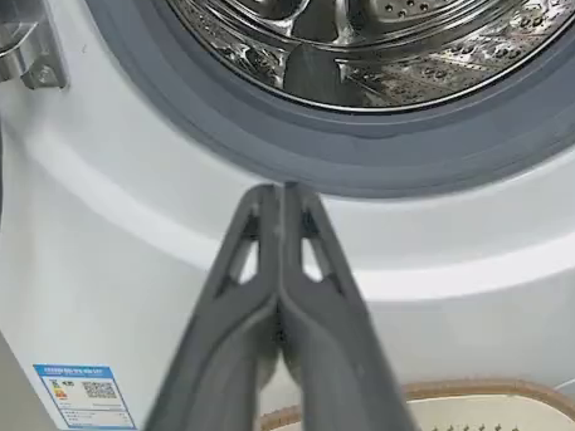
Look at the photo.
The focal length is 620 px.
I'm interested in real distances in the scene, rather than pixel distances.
1. What's the as-the-crow-flies distance from the spot at pixel <214, 212> to the spot at pixel <555, 373>?
31 cm.
2. What's the as-the-crow-flies distance from the spot at pixel <94, 6> to the spot at pixel <279, 65>?
16 cm.
3. What's the as-the-crow-flies distance from the spot at pixel <10, 194> to the spot at pixel <495, 407>?
39 cm.
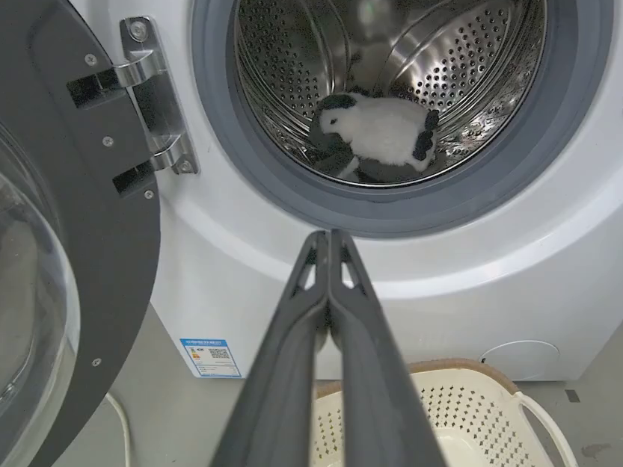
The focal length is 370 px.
4. What's the as-the-crow-flies distance from the spot at pixel <24, 127> to the spot at pixel <78, 72>?
5 cm.
5. What's the as-the-crow-flies distance from the spot at pixel <471, 448> to the spot at pixel <102, 365>?
49 cm.
6. What's the as-the-crow-flies distance from the spot at pixel <378, 101> to the spot at pixel <229, 91>?
35 cm.
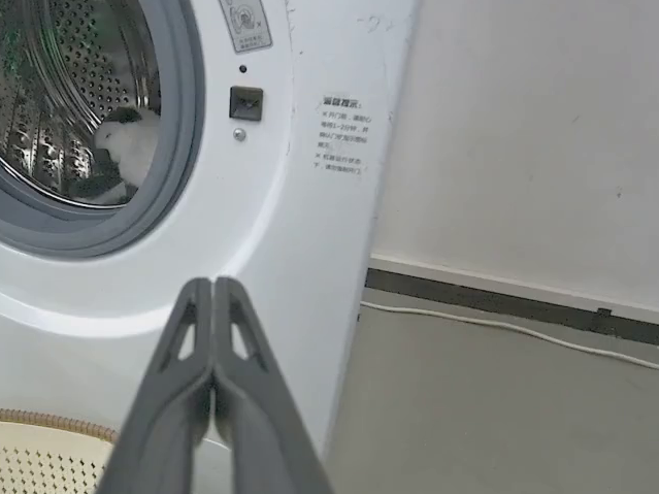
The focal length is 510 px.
7. What's the as-the-crow-flies distance from the spot at pixel <514, 367> to the spot at pixel <346, 40>?
72 cm.
8. What's the as-the-crow-flies distance from the spot at pixel <354, 423> to the spot at pixel <552, 443>?
27 cm.
9. What's the as-the-crow-flies distance from the spot at pixel <81, 414> to the spot at pixel <385, 286>?
64 cm.
